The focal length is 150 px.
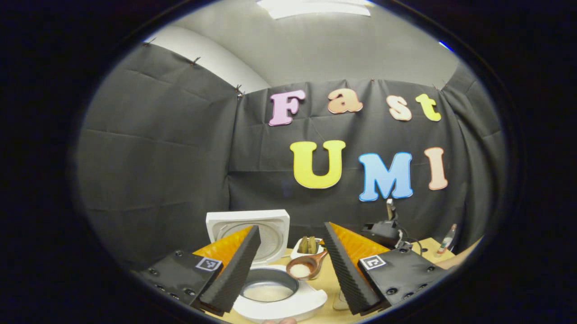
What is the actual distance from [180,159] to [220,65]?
1933mm

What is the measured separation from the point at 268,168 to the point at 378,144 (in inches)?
30.82

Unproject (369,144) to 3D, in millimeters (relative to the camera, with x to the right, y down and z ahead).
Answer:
(526, -140, 821)

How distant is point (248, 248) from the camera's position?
0.105 m

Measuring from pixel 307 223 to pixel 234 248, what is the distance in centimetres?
87.2

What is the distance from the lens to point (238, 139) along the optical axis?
3.856 feet

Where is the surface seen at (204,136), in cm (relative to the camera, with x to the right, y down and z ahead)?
(-63.5, -23.5, 94.8)

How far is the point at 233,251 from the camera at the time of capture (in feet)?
0.299

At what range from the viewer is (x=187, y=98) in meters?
0.771

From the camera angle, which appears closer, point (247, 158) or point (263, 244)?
point (263, 244)

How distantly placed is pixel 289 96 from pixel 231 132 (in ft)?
2.045

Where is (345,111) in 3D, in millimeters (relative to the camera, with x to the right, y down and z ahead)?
(412, -432, 925)

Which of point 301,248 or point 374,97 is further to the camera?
point 374,97

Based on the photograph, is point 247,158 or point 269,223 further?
point 247,158

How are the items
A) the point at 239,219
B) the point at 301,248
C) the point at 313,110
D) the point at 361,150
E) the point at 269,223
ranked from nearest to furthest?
the point at 239,219
the point at 269,223
the point at 301,248
the point at 361,150
the point at 313,110

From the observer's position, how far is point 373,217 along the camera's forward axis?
0.727 m

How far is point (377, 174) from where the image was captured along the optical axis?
762 mm

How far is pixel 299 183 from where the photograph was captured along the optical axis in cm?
93.8

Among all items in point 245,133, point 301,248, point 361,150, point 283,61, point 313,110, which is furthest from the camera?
point 283,61

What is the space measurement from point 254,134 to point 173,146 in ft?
2.141

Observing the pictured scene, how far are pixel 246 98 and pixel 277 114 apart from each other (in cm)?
47.7

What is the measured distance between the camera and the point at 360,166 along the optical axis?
82.1 cm

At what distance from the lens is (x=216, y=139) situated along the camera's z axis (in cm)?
104.0
